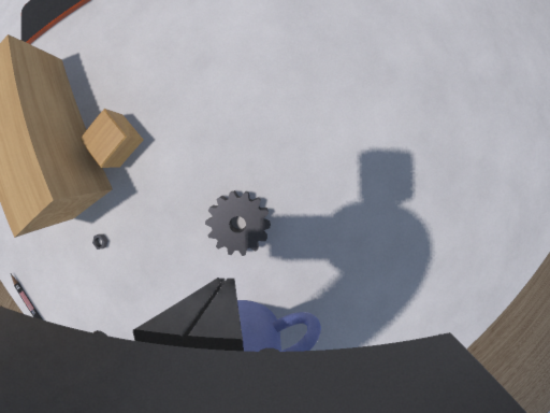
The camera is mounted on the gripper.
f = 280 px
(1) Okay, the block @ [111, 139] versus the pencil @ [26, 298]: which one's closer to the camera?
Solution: The block.
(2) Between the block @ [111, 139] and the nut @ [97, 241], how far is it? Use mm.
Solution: Approximately 101mm.
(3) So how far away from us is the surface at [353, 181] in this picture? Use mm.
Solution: Approximately 224mm.
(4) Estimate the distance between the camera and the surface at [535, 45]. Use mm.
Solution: Approximately 204mm.
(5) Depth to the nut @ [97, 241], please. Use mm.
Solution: Approximately 223mm.
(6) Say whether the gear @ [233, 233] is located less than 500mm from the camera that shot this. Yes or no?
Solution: Yes.
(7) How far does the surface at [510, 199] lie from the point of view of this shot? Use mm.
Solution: Approximately 230mm.
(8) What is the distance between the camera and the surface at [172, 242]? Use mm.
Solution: Approximately 227mm.
